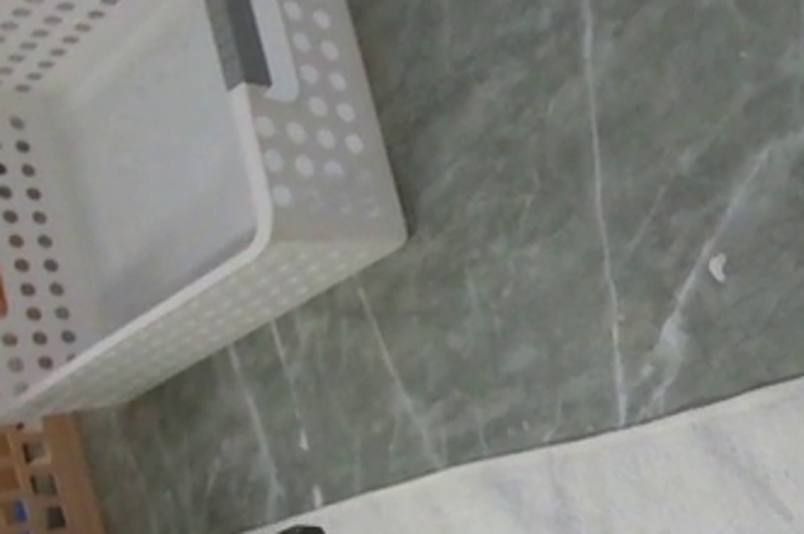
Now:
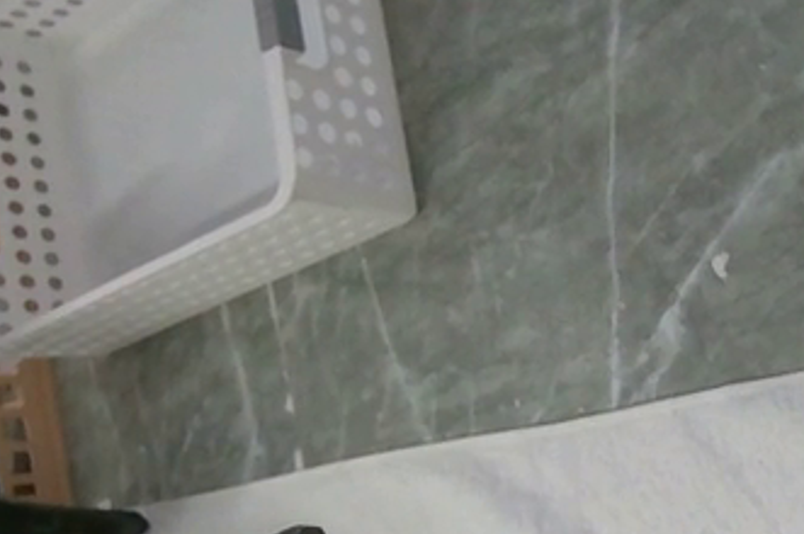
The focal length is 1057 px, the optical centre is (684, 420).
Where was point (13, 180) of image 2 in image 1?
[17, 238]
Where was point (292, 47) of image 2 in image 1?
[258, 82]
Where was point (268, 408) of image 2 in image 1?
[283, 447]
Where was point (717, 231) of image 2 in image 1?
[712, 232]
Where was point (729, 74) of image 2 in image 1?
[709, 64]
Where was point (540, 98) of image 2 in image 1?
[519, 108]
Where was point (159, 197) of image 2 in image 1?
[159, 242]
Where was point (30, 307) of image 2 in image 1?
[44, 363]
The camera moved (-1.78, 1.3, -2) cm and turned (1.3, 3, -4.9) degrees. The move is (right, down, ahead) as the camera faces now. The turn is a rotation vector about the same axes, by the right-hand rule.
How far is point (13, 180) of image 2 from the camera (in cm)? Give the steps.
In image 1: (17, 238)
Lens distortion: too large to triangulate
Estimated depth ~ 60.0 cm
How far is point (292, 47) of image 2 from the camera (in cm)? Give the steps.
In image 1: (258, 82)
Lens distortion: small
Without the rotation = (258, 82) rotated by (-1.3, -3, 4.9) degrees = (226, 63)
Parallax in x = 226 - 292 = -66 px
Pixels from centre = 226 - 684 = -458 px
Depth = (focal length * move right - pixels from centre * move ahead) / parallax = (1057 * (-1.78) - (-458) * (-2)) / (-66) = (-1881.46 - 916) / (-66) = -2797.46 / (-66) = 42.4 cm
